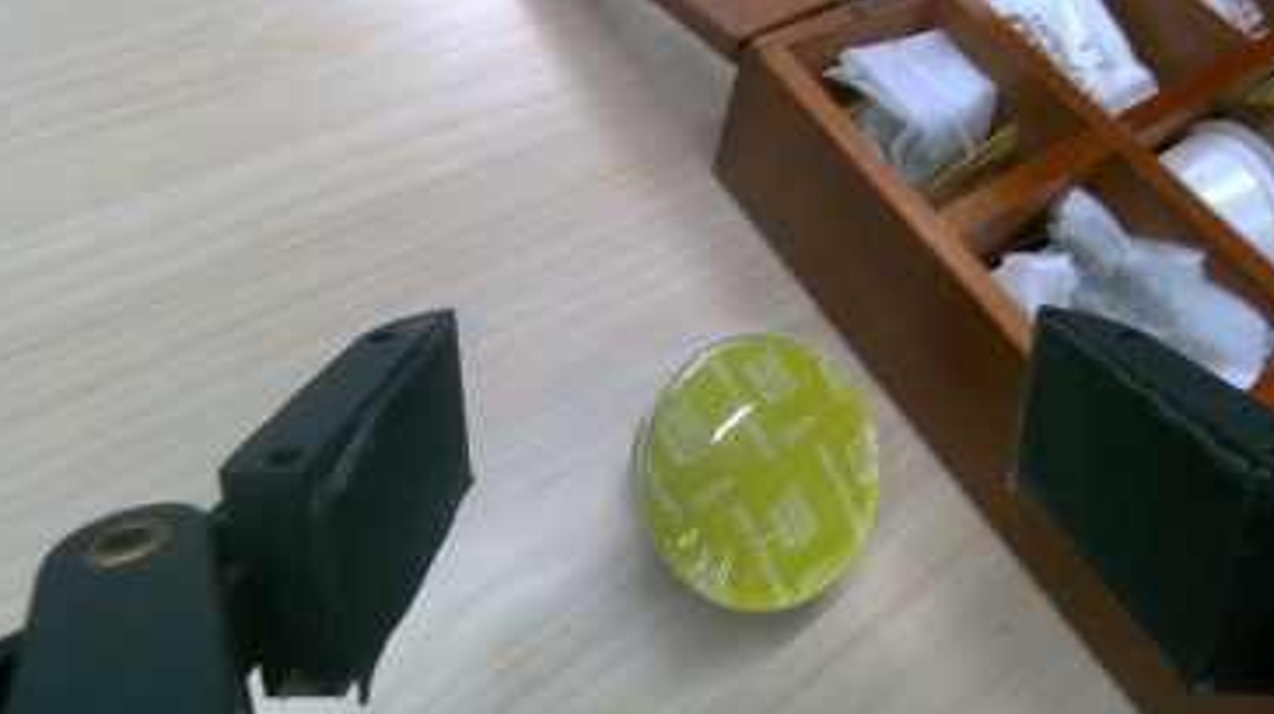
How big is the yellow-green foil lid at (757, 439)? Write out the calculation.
Real size ≈ 5.3 cm
Edges: (757, 337), (757, 610)
Size in pixels = 610 - 337 = 273 px
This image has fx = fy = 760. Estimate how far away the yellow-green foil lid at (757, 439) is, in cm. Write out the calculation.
Depth = focal length * real size / size in pixels = 760 * 5.3 / 273 = 14.8 cm
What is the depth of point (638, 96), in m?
0.24
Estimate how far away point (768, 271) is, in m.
0.21
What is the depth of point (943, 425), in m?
0.18
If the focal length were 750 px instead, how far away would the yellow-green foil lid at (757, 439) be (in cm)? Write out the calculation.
Depth = focal length * real size / size in pixels = 750 * 5.3 / 273 = 14.6 cm
